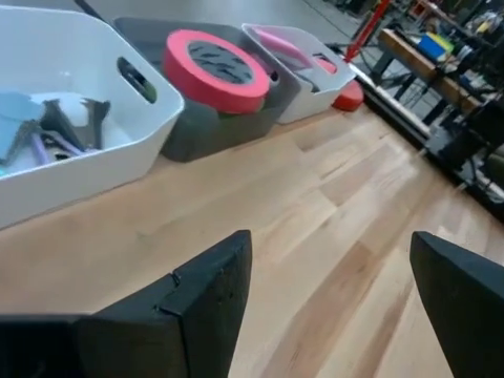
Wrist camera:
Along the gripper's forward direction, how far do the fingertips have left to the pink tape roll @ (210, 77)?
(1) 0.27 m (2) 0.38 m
1
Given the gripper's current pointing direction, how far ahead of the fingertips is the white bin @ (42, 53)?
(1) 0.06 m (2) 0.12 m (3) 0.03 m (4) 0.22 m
4
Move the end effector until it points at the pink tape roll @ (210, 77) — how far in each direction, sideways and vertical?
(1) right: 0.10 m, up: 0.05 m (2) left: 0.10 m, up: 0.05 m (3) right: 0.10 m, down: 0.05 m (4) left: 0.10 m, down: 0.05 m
2
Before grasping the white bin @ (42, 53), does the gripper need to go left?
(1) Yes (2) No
1
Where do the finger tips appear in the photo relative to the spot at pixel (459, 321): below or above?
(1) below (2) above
2
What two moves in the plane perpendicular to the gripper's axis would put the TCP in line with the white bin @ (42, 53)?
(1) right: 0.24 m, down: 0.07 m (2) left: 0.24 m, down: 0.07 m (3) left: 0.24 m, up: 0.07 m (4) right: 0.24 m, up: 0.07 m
3
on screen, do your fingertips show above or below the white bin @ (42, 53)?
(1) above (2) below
2
